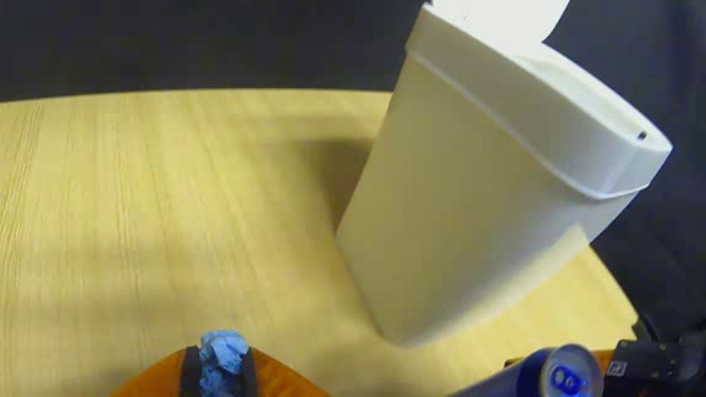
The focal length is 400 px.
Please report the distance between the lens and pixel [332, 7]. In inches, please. 21.0 in
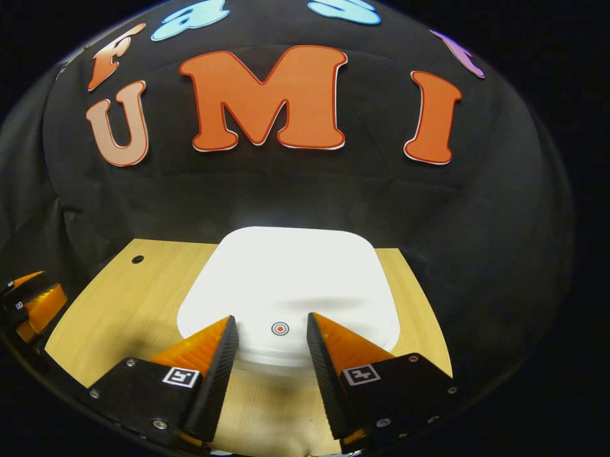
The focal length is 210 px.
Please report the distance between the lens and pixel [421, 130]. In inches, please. 13.8 in
